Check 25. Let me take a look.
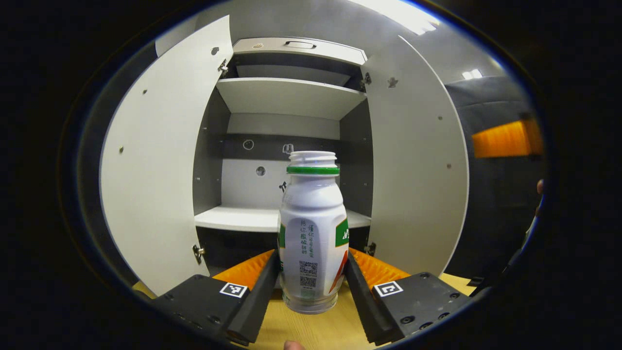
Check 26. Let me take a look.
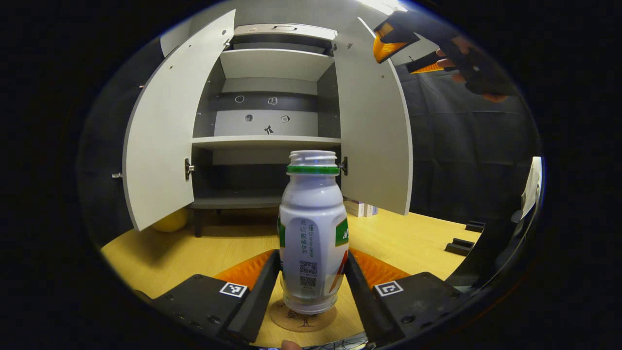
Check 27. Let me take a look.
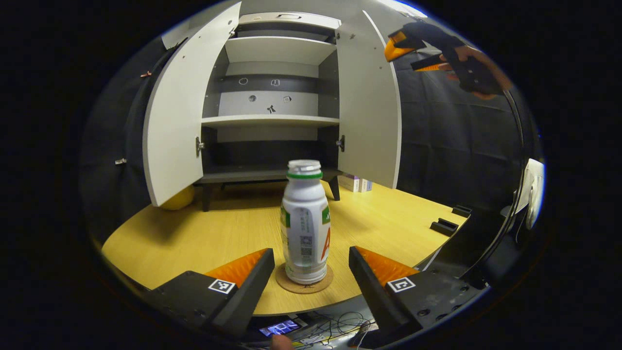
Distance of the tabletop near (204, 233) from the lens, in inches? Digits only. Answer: 12.8
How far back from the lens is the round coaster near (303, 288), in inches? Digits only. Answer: 7.5
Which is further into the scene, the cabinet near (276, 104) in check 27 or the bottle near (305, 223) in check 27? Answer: cabinet
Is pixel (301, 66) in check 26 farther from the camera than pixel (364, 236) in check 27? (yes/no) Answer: Yes.
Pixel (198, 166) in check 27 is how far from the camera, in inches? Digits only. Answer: 14.9
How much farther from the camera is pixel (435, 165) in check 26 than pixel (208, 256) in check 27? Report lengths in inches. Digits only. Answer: 29.0
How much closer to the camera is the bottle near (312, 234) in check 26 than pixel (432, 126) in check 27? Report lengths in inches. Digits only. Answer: 34.8
